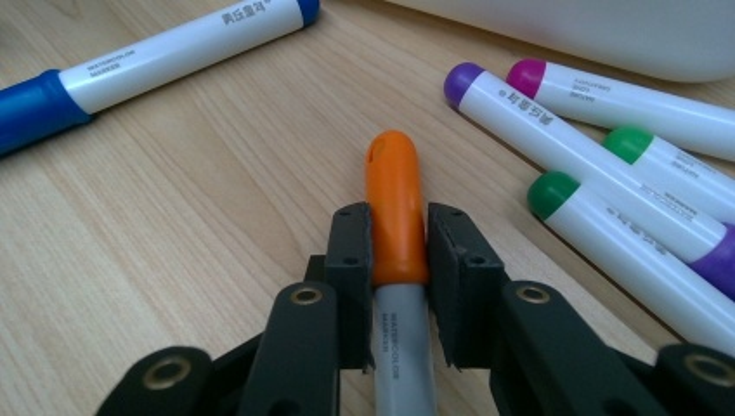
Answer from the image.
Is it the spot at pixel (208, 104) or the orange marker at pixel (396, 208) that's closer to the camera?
orange marker at pixel (396, 208)
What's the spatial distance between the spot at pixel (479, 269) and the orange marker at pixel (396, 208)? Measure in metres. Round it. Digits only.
0.03
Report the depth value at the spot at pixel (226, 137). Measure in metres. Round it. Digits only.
0.13
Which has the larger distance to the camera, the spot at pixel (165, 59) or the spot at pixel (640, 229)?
spot at pixel (165, 59)
